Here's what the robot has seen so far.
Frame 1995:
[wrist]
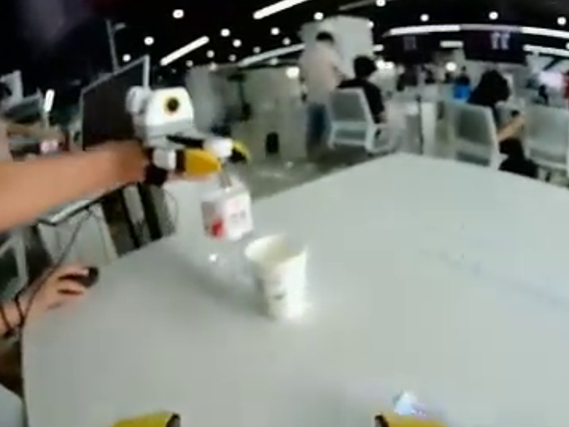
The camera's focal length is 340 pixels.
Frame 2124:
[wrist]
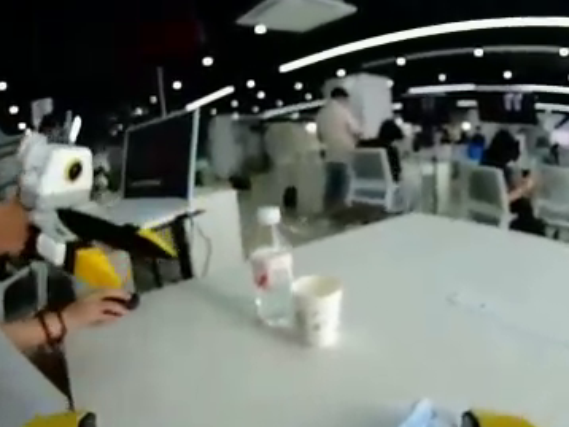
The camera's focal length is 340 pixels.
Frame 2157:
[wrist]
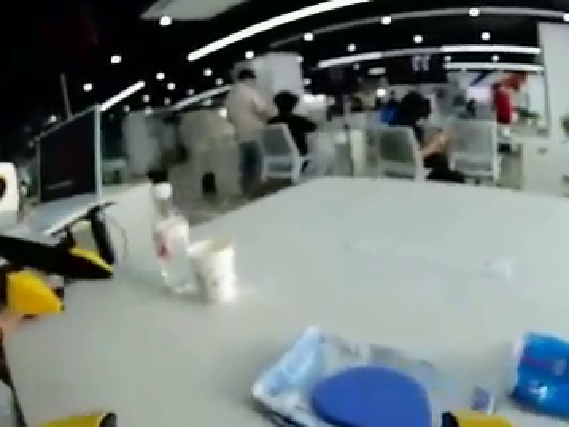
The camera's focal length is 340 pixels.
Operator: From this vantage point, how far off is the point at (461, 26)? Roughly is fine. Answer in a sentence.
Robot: The point at (461, 26) sits about 4.2 m away.
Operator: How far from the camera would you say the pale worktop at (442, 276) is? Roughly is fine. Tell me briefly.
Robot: Close to 0.5 m.
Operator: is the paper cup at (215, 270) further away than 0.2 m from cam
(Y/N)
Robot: Y.
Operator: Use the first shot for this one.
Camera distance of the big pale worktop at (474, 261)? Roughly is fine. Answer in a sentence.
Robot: That's 0.4 m.
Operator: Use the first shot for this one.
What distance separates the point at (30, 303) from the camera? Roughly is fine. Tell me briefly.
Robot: Somewhere near 0.4 m.
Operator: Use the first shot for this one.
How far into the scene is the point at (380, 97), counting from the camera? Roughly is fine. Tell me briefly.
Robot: Roughly 2.8 m.
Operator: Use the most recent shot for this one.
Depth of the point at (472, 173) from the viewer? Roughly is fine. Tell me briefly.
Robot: Around 2.7 m.
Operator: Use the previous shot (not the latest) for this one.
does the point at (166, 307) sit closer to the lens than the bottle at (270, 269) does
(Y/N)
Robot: N.
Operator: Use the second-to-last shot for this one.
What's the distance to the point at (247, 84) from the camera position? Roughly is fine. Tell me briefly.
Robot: Approximately 5.2 m.
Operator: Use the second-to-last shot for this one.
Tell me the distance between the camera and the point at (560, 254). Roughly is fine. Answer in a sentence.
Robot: The camera is 0.7 m from the point at (560, 254).
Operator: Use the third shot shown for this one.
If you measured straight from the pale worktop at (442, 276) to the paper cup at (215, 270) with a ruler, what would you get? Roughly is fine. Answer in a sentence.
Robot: They're about 0.3 m apart.
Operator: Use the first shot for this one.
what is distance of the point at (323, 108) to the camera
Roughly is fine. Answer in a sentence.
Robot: The camera is 3.1 m from the point at (323, 108).
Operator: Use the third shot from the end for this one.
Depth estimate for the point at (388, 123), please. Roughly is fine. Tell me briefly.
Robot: 3.0 m from the camera.
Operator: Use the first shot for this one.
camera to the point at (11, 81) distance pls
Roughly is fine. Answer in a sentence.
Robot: The point at (11, 81) sits about 2.9 m away.
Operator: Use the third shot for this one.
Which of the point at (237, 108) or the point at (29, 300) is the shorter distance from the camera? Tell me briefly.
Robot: the point at (29, 300)
